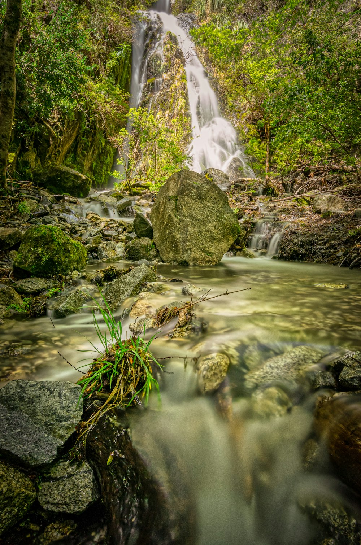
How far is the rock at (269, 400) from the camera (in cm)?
163.6
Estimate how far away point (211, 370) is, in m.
1.849
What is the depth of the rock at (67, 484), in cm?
115.4
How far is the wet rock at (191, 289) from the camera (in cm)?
356.8
